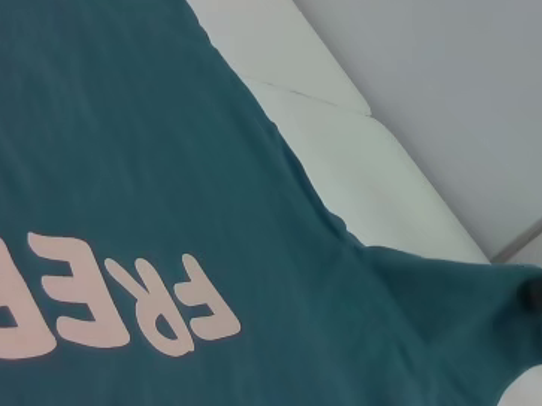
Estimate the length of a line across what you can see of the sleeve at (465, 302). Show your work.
Actual size ≈ 8.0 cm
Opposite edges: (420, 335), (516, 266)
Apparent size = √((516 - 420)² + (335 - 266)²) = 118 px
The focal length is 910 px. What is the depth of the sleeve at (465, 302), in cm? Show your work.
Distance from the camera = focal length · actual size / apparent size = 910 · 8.0 / 118 = 61.7 cm
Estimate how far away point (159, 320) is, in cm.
38.2
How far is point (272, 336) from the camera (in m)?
0.442
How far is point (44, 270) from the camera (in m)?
0.347
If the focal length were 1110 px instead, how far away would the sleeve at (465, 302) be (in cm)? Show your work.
Distance from the camera = focal length · actual size / apparent size = 1110 · 8.0 / 118 = 75.3 cm
